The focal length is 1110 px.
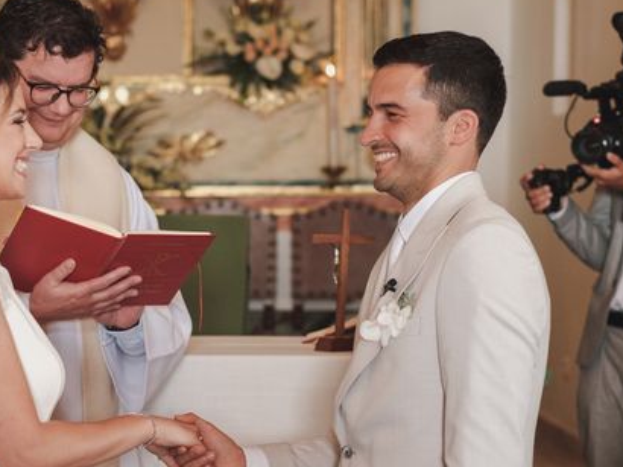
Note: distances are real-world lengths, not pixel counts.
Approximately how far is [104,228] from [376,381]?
0.69 metres

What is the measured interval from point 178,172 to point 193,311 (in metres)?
2.96

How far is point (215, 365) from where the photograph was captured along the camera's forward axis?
3278 mm

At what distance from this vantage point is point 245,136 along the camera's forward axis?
7798 mm

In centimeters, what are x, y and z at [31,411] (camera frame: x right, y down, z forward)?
(-48, 31, 190)

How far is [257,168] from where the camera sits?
25.6 ft

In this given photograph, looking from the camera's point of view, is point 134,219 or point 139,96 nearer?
point 134,219

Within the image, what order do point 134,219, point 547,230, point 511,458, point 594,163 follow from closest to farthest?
point 511,458
point 134,219
point 594,163
point 547,230

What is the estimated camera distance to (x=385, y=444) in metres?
2.08

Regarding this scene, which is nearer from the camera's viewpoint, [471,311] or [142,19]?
[471,311]

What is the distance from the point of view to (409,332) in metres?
2.06

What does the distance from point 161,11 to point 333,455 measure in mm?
5887

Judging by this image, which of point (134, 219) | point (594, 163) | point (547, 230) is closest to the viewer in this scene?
point (134, 219)

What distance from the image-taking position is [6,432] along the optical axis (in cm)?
188

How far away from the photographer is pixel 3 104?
2.04 m

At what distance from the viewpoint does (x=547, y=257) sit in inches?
280

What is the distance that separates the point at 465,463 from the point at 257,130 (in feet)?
19.8

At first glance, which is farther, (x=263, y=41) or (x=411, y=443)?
(x=263, y=41)

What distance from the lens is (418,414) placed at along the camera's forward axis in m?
2.05

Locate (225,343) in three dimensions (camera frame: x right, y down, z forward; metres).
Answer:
(-0.28, 0.35, 3.57)

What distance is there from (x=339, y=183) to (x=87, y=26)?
489cm

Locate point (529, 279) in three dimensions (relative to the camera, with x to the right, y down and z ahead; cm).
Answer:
(38, 8, 197)

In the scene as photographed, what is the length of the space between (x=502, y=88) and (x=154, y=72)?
581cm
